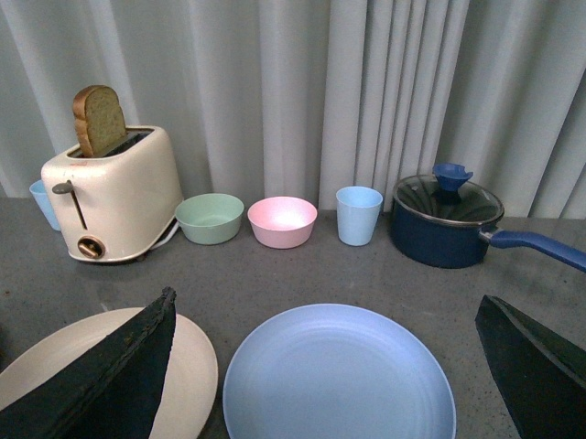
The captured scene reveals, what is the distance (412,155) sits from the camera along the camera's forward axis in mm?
653

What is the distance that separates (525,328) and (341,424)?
1.039 ft

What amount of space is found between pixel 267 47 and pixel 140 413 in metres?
0.59

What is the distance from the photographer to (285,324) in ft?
1.43

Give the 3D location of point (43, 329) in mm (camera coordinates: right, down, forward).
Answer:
(-314, 133, 454)

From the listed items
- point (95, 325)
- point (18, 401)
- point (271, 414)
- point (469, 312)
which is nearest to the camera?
point (18, 401)

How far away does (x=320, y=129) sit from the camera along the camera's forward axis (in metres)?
0.67

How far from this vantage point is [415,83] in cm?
58.7

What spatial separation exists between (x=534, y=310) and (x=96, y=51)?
2.637 ft

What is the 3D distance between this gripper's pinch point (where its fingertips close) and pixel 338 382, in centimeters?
32.6

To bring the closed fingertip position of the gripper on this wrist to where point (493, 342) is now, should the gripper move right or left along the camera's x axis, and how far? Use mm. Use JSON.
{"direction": "right", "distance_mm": 43}

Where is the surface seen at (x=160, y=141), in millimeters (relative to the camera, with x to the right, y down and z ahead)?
(-225, -141, 618)

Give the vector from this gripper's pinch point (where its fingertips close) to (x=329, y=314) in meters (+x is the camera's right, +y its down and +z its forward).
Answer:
(0.036, 0.089, 0.349)

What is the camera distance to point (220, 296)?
507 millimetres

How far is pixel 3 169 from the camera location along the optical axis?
726mm

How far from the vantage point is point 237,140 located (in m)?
0.68

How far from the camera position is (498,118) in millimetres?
619

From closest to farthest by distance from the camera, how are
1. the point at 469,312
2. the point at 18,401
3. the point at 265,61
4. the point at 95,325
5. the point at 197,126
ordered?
the point at 18,401
the point at 95,325
the point at 469,312
the point at 265,61
the point at 197,126

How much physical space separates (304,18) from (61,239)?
544 mm

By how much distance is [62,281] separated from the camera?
533 mm

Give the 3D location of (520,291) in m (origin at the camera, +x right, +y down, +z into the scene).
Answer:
(0.329, 0.098, 0.524)

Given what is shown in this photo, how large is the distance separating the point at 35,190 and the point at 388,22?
0.65 m

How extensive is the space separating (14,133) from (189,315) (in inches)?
21.70

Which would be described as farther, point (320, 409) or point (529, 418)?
point (320, 409)

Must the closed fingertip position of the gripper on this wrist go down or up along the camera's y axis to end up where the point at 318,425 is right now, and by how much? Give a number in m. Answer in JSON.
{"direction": "down", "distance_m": 0.172}

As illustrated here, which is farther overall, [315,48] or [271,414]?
[315,48]

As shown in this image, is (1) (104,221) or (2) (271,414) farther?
(1) (104,221)
